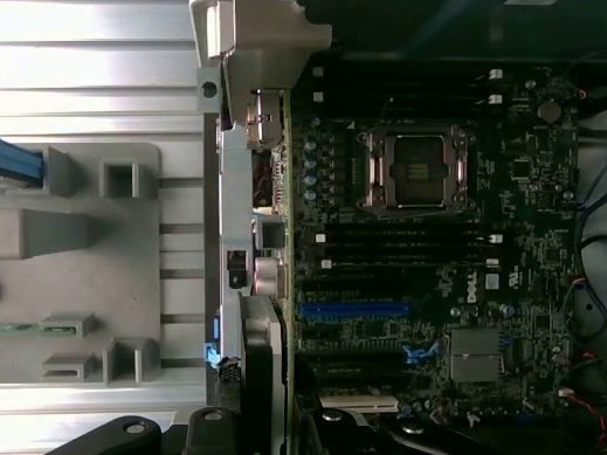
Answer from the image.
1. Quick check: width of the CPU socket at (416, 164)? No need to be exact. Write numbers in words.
nine centimetres
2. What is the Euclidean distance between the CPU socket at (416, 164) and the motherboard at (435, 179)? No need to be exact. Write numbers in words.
two centimetres
